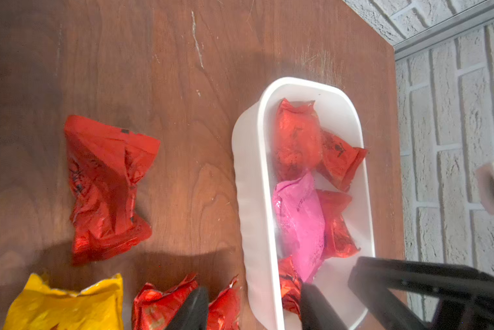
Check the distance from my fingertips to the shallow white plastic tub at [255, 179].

about 0.108 m

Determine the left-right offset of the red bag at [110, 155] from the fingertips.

0.093 m left

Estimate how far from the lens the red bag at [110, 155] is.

about 0.139 m

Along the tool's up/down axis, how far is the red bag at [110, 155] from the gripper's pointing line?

0.033 m up

